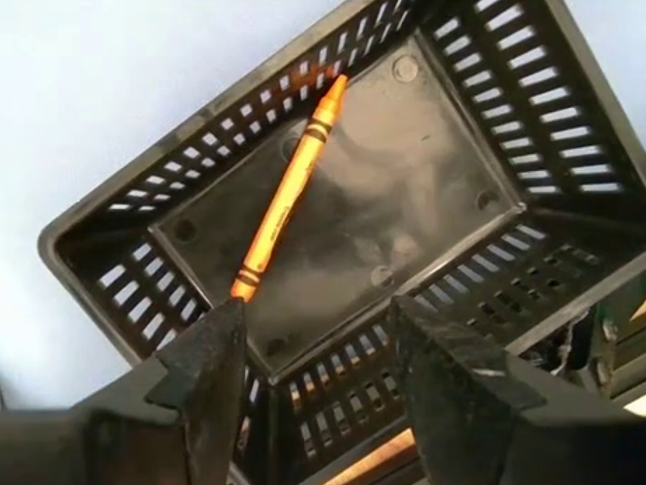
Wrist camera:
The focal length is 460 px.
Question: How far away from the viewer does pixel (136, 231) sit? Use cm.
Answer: It's about 16.0 cm away.

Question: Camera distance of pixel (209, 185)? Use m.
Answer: That's 0.171 m.

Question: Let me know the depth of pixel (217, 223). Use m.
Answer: 0.176 m, roughly.

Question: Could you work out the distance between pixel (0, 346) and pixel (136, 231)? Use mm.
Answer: 85 mm

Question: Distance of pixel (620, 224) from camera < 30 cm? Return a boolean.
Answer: True

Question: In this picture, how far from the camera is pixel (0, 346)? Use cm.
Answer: About 17.9 cm.

